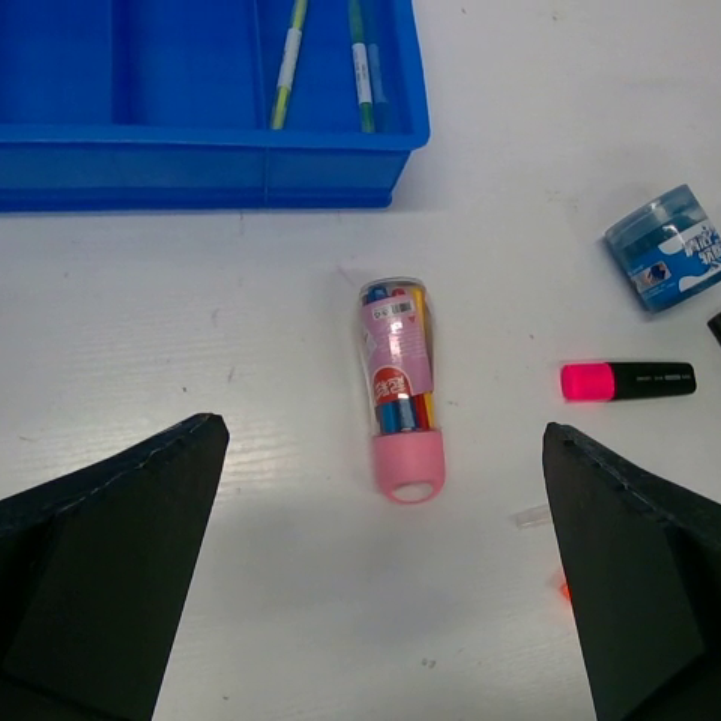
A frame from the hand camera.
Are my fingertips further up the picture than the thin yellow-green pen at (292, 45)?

No.

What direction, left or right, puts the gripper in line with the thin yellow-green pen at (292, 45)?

Measured against the claw, the thin yellow-green pen at (292, 45) lies left.

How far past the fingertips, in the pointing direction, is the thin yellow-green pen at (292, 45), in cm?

Ignoring sideways offset, the thin yellow-green pen at (292, 45) is ahead of the fingertips along the gripper's axis by 35.4 cm.

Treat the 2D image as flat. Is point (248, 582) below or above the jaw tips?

In the 2D image, point (248, 582) is below the jaw tips.

